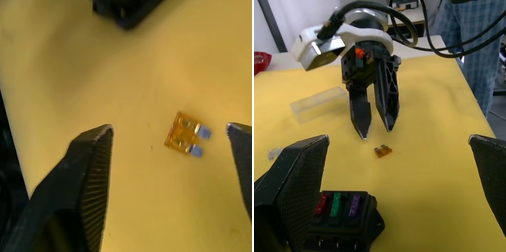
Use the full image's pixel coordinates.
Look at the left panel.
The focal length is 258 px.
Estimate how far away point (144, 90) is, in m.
0.15
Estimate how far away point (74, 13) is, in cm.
19.1
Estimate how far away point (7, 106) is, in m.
0.23
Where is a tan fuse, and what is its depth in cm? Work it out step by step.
Position in the image: (184, 134)
Opposite edges: (181, 152), (195, 120)
Span in the image = √((195 − 181)² + (152 − 120)²) = 35 px
Physical span ≈ 1.7 cm
Distance = focal length × physical span ÷ span in the image = 258 × 1.7 ÷ 35 = 12.5 cm
